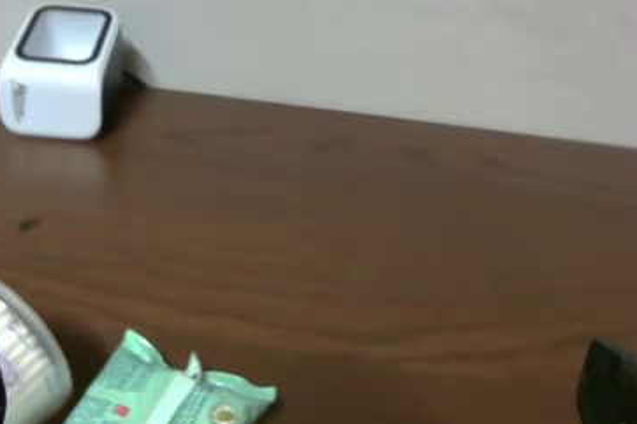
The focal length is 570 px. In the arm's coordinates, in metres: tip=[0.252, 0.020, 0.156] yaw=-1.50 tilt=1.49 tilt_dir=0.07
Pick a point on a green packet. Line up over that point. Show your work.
Green packet: at (159, 419)
Where the gripper would land: below the image
Error right in the image: about -0.044 m
Error up in the image: about 0.097 m
Image right, in the arm's axes = (cos(yaw), sin(yaw)) = (cos(-1.50), sin(-1.50)) = (0.071, -0.997)
Image up, in the arm's axes = (-sin(yaw), cos(yaw)) = (0.997, 0.071)
Move = error right * image right + error up * image up = -0.044 * (0.071, -0.997) + 0.097 * (0.997, 0.071) = (0.094, 0.051) m
Goal = tip + move = (0.252, 0.020) + (0.094, 0.051) = (0.346, 0.071) m
Distance to move = sqrt(0.094^2 + 0.051^2) = 0.107 m
Lined up before moving (within 0.02 m)? 0.107 >= 0.02, so no
